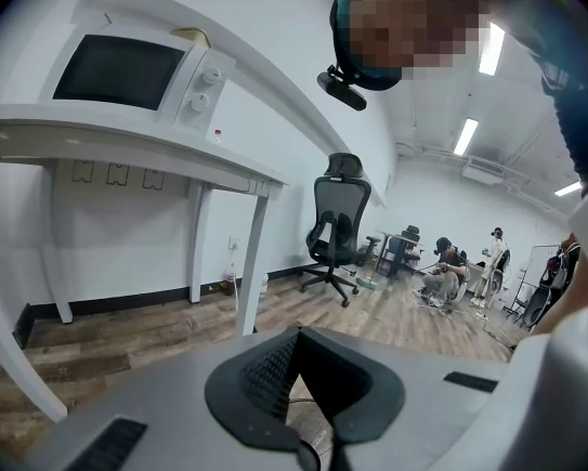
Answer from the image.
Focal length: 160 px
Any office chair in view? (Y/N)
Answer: Y.
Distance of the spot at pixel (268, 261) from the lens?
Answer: I'd estimate 1.38 meters.
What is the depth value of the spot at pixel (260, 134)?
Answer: It's roughly 0.97 meters from the lens.
